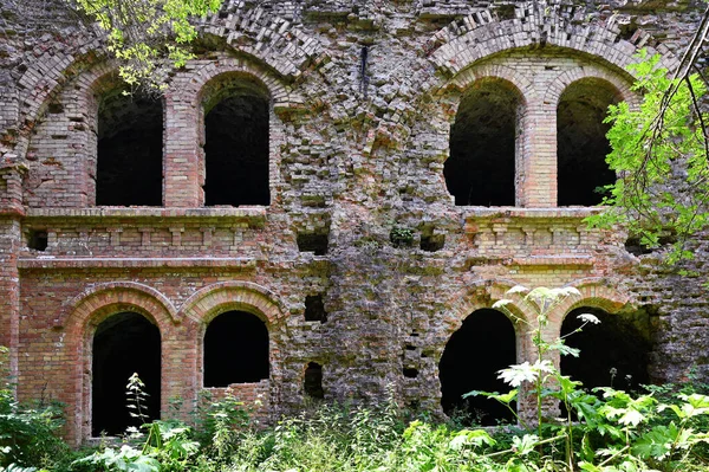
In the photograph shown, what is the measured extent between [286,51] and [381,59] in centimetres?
155

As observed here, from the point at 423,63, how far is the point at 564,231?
3.60 metres

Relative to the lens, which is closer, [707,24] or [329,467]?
[707,24]

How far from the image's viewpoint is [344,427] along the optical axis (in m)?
7.71

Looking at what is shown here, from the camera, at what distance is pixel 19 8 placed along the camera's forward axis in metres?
8.62

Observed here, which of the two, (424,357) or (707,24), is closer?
(707,24)

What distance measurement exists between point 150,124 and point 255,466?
7564mm

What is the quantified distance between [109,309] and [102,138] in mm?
4356

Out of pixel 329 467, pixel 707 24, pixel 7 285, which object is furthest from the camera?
pixel 7 285

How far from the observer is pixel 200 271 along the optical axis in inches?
332

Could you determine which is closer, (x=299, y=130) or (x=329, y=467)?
(x=329, y=467)

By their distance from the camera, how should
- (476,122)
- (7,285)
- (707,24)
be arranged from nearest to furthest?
(707,24) < (7,285) < (476,122)

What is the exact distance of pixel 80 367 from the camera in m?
8.27

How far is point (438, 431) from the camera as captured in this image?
6.20 meters

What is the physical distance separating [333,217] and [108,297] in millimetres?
3710

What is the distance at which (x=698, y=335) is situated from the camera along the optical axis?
342 inches

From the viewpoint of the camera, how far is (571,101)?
10.1m

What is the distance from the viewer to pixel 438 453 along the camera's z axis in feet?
17.6

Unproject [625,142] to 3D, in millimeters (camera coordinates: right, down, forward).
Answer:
(3435, -1182, 6812)

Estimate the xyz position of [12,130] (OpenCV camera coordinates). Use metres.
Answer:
(-5.35, -1.64, 8.41)

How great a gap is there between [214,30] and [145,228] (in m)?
3.37

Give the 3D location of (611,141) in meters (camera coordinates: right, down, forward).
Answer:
(3.37, -1.24, 7.05)

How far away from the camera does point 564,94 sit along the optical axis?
9.64 metres
